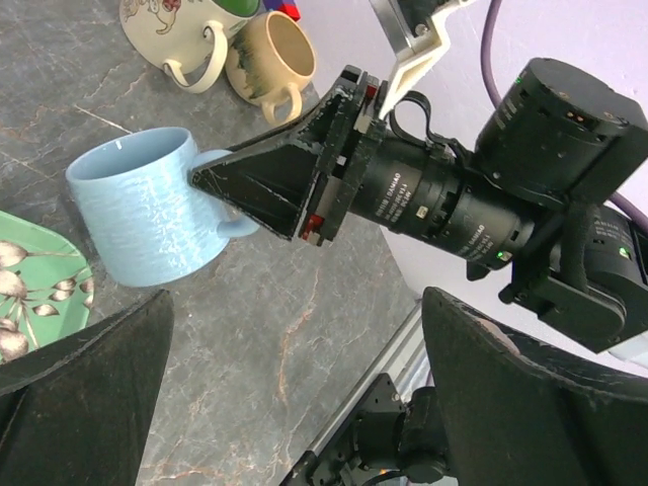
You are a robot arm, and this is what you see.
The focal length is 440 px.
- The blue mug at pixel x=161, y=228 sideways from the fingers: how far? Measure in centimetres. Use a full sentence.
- With respect to the gripper tips, the lateral displacement of the blue mug at pixel x=161, y=228 is 8.9 centimetres left.
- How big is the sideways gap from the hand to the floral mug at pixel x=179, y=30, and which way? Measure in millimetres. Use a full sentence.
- The left/right displacement of the floral mug at pixel x=179, y=30 relative to the tool tip is 115 millimetres left.
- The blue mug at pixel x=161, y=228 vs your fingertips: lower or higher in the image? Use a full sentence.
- In the image, the blue mug at pixel x=161, y=228 appears higher than the fingertips.
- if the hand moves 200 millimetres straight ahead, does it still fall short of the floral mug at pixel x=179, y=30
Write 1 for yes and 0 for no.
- 1
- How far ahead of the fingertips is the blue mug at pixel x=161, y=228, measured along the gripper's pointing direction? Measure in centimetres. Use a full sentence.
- Only counting the approach direction, the blue mug at pixel x=161, y=228 is forward of the fingertip plane by 11.1 centimetres.
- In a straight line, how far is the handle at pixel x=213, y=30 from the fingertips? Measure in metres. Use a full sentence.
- Distance from the claw tips to the handle at pixel x=213, y=30 is estimated at 0.352 metres.
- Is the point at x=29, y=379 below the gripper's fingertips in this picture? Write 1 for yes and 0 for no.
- 1.
